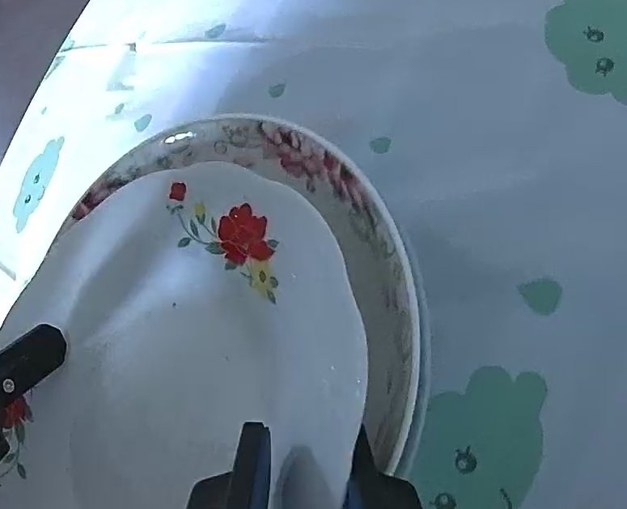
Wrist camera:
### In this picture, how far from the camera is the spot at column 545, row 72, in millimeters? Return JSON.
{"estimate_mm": 165}

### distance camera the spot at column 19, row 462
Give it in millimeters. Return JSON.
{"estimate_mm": 163}

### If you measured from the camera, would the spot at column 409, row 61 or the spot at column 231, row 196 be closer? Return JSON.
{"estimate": "spot at column 231, row 196"}

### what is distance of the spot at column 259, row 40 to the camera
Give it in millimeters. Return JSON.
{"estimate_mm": 236}

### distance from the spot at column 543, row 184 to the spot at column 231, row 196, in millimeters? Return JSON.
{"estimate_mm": 103}

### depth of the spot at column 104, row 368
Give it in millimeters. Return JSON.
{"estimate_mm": 177}

